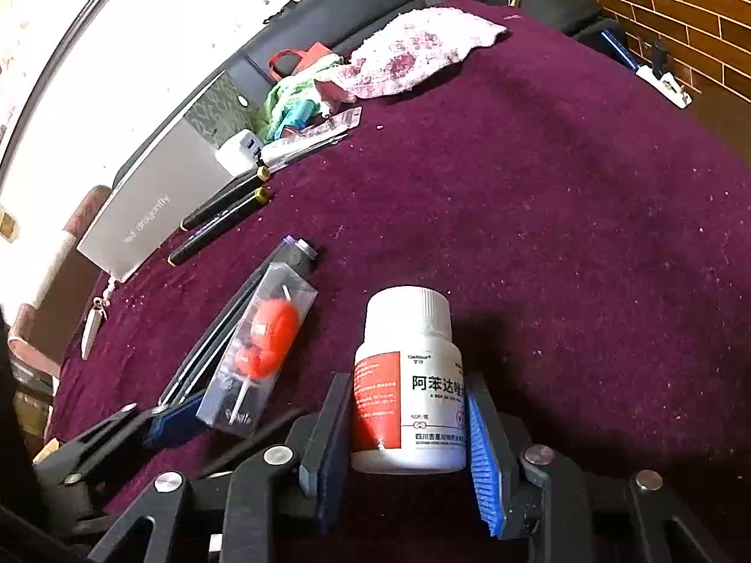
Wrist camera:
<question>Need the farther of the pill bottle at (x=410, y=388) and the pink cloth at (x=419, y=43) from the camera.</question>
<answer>pink cloth</answer>
